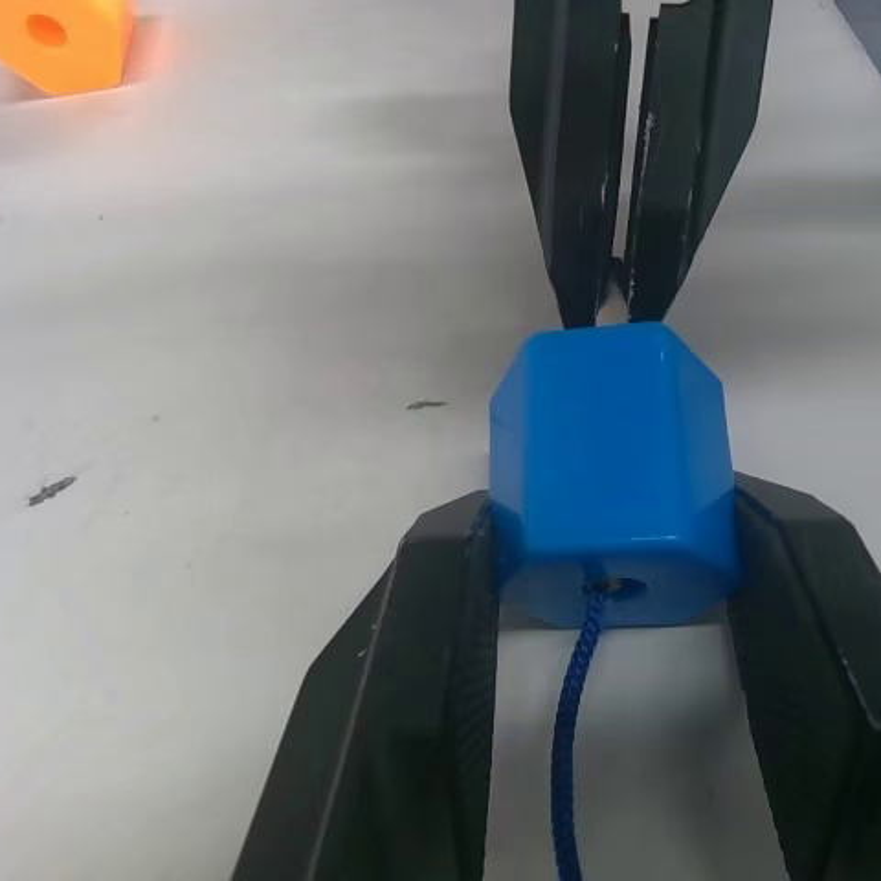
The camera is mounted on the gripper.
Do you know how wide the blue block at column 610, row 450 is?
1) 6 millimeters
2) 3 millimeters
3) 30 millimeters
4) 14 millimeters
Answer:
3
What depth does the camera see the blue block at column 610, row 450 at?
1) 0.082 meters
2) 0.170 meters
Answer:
1
